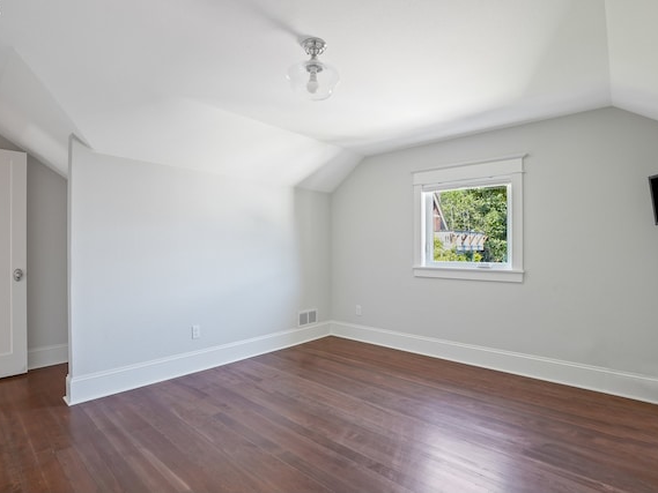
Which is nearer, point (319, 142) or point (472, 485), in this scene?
point (472, 485)

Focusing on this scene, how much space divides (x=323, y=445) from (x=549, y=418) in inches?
66.1

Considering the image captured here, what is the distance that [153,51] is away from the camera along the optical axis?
6.79 ft

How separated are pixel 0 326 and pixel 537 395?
16.2ft

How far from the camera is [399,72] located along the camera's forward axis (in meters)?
2.44

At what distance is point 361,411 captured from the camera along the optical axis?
8.88ft

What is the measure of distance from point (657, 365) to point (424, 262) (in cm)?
214

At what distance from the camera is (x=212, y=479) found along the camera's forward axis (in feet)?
6.20

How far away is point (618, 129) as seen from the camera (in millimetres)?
3066

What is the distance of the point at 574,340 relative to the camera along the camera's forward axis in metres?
3.25

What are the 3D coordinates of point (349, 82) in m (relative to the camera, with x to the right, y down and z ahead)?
(0.15, -1.20, 2.60)

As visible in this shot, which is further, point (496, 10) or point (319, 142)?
point (319, 142)

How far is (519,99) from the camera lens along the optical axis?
2.90m

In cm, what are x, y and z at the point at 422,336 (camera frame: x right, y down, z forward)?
(109, 106, 420)

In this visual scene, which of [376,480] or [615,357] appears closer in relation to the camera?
[376,480]

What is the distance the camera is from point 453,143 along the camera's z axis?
13.0 ft

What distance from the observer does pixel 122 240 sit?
3.07m

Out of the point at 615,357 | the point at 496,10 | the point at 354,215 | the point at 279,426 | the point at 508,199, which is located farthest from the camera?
the point at 354,215

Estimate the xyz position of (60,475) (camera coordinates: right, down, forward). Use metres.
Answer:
(-1.47, 1.25, 1.90)

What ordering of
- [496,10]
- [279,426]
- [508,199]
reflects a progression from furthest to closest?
[508,199] → [279,426] → [496,10]

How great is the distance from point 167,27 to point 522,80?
233cm

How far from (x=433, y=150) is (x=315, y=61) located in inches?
95.5

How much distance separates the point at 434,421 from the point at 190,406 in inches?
72.9
